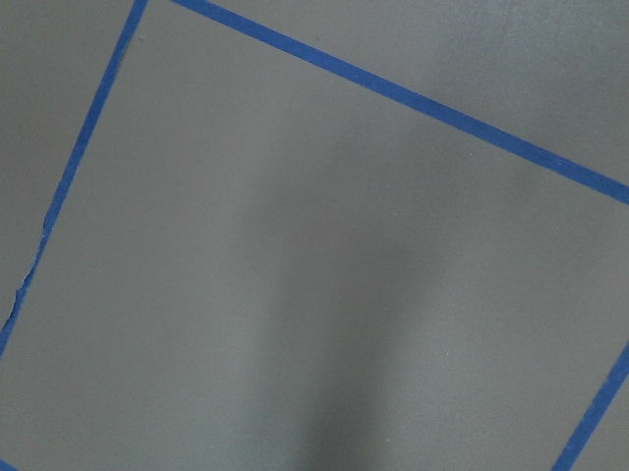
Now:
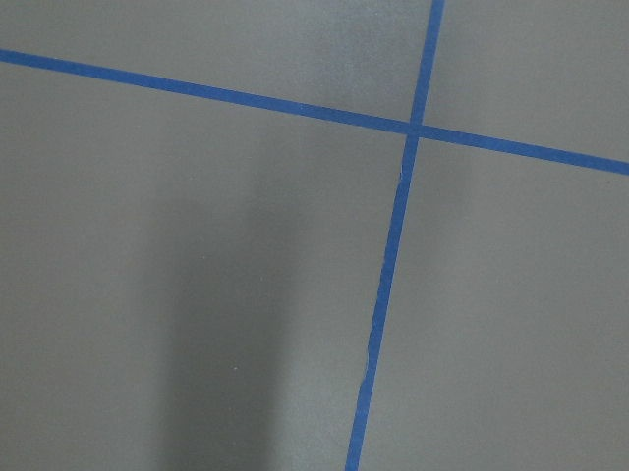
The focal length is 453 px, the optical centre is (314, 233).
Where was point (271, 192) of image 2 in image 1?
[488, 256]
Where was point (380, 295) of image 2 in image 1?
[585, 416]
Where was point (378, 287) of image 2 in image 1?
[586, 406]
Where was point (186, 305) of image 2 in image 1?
[350, 353]
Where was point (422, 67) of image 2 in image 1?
out of view
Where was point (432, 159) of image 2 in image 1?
out of view
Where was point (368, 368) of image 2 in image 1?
out of view
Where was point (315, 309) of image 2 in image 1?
[500, 406]
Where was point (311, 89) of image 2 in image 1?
[579, 141]
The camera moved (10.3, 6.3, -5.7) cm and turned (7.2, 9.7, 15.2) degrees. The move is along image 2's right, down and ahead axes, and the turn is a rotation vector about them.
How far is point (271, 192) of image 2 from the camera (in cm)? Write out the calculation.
In image 1: (488, 256)
Lens distortion: small
Corrected for the turn = (488, 256) rotated by (-7.2, -9.7, -15.2) degrees = (414, 276)
Shift in x = 414 - 271 = 143 px
Pixels from centre = 414 - 314 = 100 px
Depth = (focal length * move right - pixels from centre * move ahead) / shift = (453 * 10.3 - 100 * (-5.7)) / 143 = (4665.9 - (-570)) / 143 = 5235.9 / 143 = 36.6 cm
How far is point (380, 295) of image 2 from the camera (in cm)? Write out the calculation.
In image 1: (585, 416)
Lens distortion: small
Corrected for the turn = (585, 416) rotated by (-7.2, -9.7, -15.2) degrees = (543, 399)
Shift in x = 543 - 380 = 163 px
Pixels from centre = 543 - 314 = 229 px
Depth = (focal length * move right - pixels from centre * move ahead) / shift = (453 * 10.3 - 229 * (-5.7)) / 163 = (4665.9 - (-1305.3)) / 163 = 5971.2 / 163 = 36.6 cm
